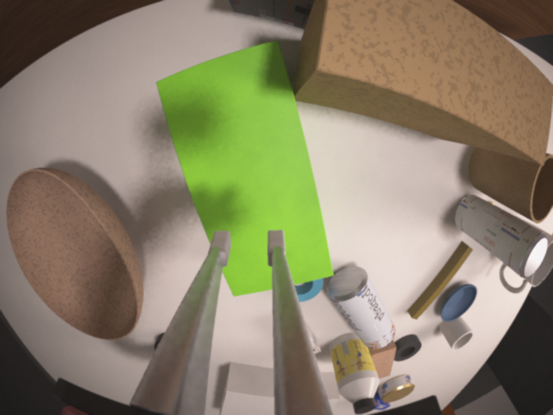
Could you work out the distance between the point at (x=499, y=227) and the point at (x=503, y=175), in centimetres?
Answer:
roughly 5.7 cm
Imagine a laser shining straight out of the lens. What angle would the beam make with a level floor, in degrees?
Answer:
roughly 70 deg
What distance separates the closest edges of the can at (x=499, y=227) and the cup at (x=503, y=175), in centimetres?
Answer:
roughly 0.4 cm
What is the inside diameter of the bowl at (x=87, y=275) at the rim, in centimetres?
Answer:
roughly 23.4 cm
